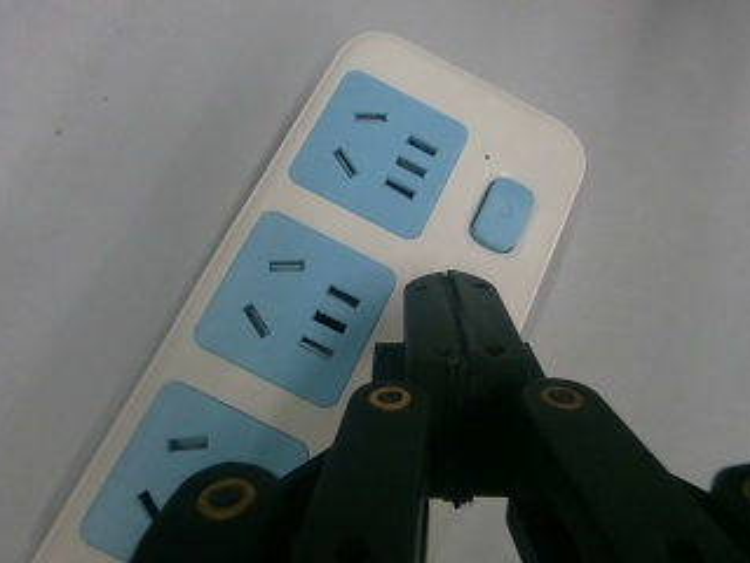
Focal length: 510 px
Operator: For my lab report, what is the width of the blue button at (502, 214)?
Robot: A gripper closing on the blue button at (502, 214) needs an opening of about 1.2 centimeters.
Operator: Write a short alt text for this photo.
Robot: A dark robot gripper reaches over a white and blue power strip lying on a pale grey surface.
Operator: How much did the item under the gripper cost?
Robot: The photo doesn't show a price, so I can't tell how much it cost.
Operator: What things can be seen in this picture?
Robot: There is a power strip with sockets and a switch, a dark gripper, and a plain light surface.
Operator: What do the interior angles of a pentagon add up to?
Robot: The interior angles of a simple pentagon add up to 540 degrees.
